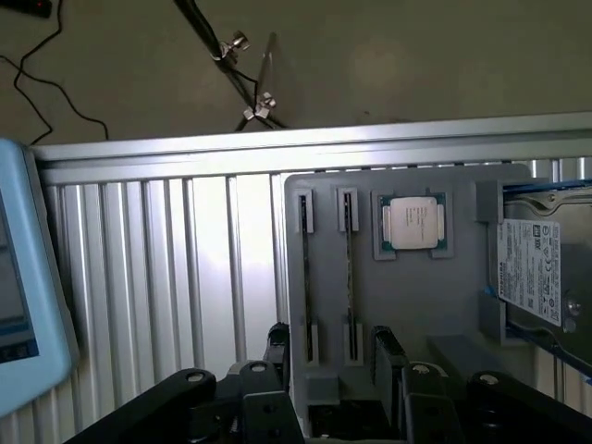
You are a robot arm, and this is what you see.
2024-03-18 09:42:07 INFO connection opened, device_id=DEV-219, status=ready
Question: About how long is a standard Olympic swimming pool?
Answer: 50 metres

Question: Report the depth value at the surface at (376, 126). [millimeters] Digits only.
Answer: 311

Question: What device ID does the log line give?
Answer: The device ID is DEV-219.

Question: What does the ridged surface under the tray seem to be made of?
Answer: Metal, probably aluminium

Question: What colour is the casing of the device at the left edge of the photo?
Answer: The casing is light blue.

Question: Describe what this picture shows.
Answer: A black robot gripper reaches over a grey tray holding a computer processor and two thin upright modules, set on a ridged silver surface beside a light blue device with a screen.

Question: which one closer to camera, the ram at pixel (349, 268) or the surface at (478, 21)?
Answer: ram at pixel (349, 268)

